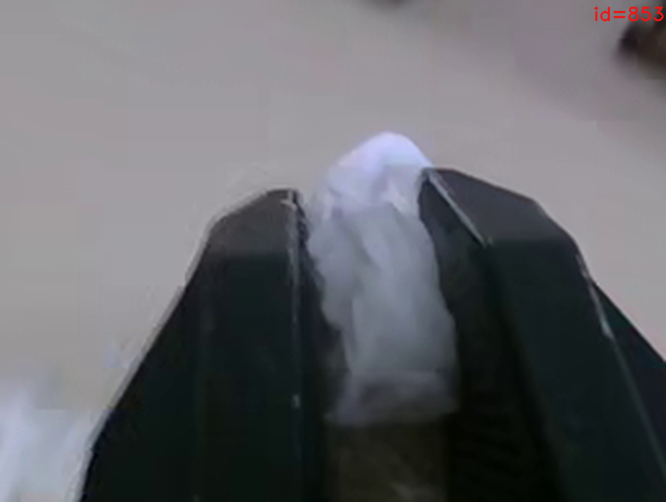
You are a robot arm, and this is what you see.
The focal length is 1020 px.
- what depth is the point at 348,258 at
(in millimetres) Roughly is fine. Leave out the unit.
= 81
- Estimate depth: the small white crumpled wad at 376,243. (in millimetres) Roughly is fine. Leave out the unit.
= 82
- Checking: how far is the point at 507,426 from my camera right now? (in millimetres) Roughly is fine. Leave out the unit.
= 67
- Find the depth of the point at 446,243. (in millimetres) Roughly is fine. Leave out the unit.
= 80
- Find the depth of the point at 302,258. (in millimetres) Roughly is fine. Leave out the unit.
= 74
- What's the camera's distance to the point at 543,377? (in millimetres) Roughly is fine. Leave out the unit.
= 66
